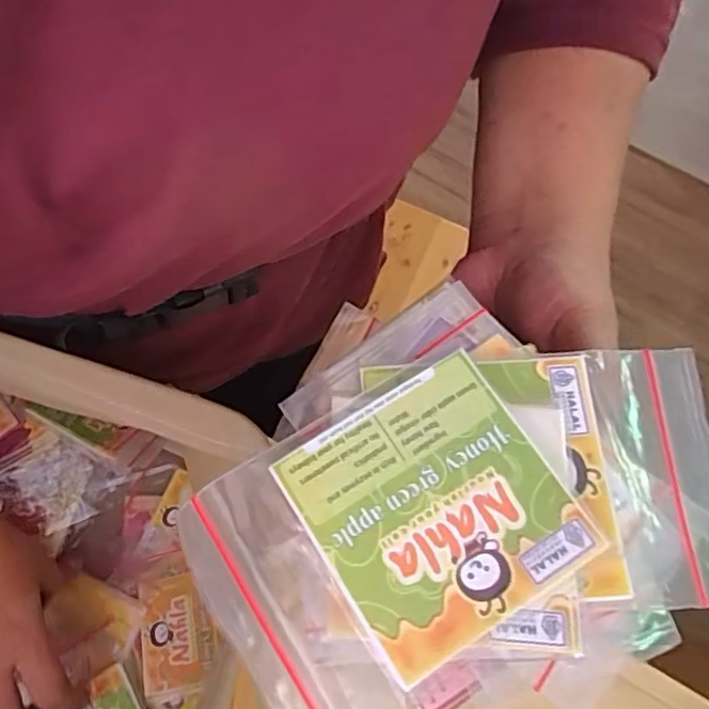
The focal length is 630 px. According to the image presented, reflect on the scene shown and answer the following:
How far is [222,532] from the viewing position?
0.161 meters

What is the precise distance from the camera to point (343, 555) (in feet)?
0.527

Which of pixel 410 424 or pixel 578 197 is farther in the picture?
pixel 578 197

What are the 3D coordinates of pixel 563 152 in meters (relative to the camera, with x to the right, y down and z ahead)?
(0.083, -0.083, 0.271)

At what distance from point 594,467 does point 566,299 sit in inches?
2.99

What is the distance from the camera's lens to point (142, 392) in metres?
0.275

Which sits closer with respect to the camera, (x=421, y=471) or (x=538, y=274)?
(x=421, y=471)

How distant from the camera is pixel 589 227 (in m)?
0.264

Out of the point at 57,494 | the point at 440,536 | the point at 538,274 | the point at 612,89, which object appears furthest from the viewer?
the point at 57,494

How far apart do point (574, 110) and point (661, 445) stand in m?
0.149

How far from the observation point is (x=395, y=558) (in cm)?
16.2

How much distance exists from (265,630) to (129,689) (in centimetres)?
24.8

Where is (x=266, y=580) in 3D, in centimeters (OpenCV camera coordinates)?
(-2.4, 5.8, 15.9)

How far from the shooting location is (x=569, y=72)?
27.6 cm

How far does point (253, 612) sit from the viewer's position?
0.510 feet

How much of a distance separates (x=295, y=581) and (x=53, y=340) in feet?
0.580

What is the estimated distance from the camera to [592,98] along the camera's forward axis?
0.903ft

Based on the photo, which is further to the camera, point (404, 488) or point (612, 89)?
point (612, 89)

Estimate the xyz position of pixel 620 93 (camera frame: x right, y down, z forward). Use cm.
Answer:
(10.9, -11.0, 28.2)

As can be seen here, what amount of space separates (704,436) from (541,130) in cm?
14.4

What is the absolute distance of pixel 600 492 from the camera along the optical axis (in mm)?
182

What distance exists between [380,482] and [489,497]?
2.8 cm

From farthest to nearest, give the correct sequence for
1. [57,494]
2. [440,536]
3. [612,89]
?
[57,494] > [612,89] > [440,536]
